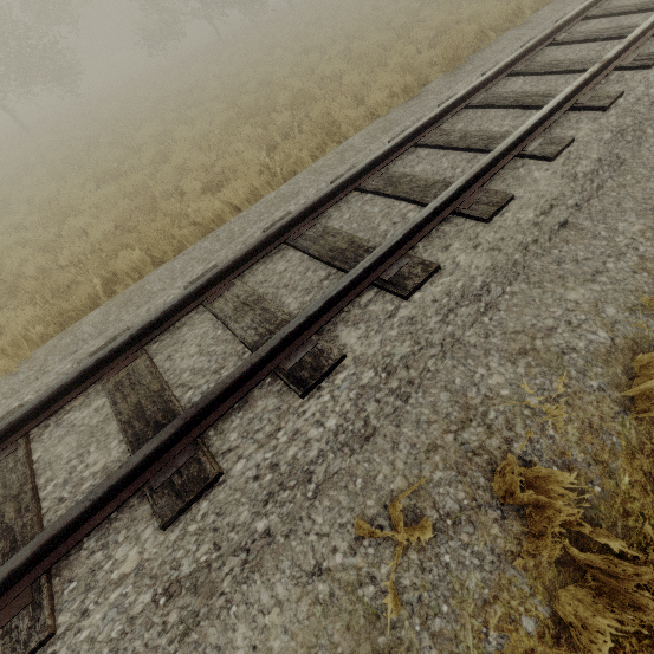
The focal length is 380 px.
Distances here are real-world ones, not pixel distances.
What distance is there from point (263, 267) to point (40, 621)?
3.29 metres

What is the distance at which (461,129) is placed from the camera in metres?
5.03

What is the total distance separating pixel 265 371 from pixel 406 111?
5.93 meters

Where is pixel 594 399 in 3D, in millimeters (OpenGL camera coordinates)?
(1763, -470, -2425)

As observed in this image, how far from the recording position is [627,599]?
189 cm

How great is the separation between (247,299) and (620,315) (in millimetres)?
3279

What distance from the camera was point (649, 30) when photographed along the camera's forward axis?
5123mm

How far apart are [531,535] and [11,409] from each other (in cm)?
478

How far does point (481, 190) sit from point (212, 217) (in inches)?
169

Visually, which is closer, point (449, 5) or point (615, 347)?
point (615, 347)

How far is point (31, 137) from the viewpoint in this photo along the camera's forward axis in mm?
21899

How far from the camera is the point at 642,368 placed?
95.9 inches

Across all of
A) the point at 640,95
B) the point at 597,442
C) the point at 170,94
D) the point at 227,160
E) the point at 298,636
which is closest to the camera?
the point at 298,636

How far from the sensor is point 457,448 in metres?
2.45

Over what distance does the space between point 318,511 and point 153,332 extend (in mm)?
2646

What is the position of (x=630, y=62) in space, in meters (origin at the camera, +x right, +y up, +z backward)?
(4.15, 3.62, -4.75)

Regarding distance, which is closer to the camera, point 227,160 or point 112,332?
point 112,332

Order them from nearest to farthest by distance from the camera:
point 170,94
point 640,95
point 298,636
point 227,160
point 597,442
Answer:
point 298,636
point 597,442
point 640,95
point 227,160
point 170,94

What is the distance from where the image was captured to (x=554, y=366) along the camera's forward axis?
259cm

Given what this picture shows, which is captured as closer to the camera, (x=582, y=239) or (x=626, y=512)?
(x=626, y=512)

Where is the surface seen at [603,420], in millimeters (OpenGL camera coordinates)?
(1773, -593, -2359)

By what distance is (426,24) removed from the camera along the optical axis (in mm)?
12096

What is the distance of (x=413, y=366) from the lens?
2.92m
